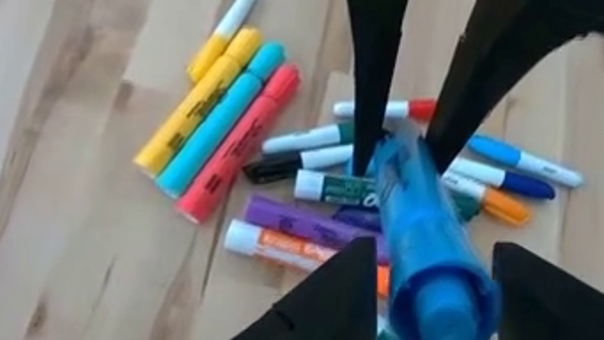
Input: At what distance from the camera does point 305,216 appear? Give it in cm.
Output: Around 35.2 cm.
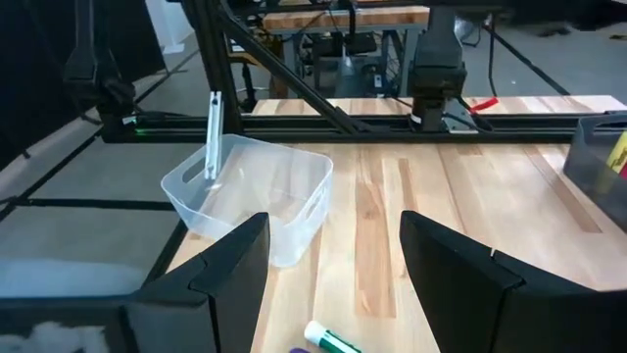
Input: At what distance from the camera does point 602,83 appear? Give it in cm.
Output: Around 246.8 cm.
